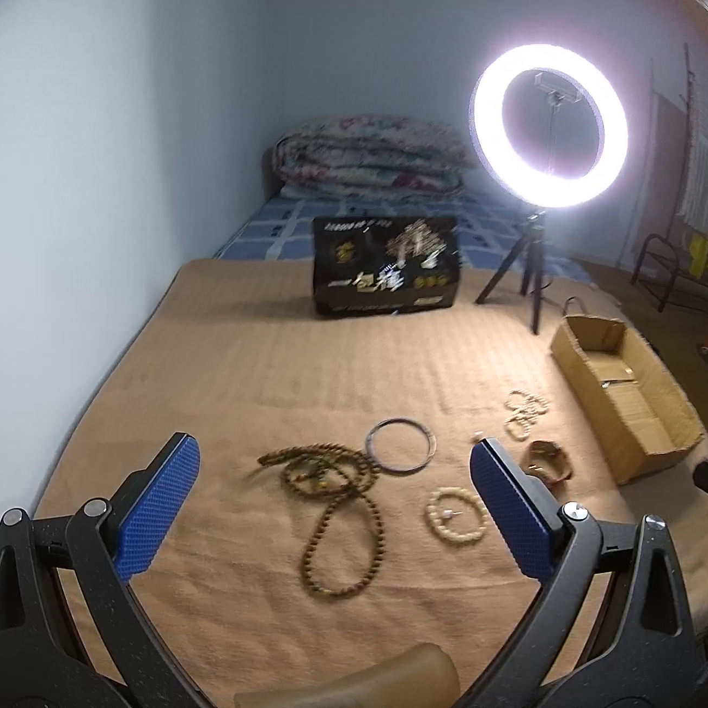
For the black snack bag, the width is 14.8cm.
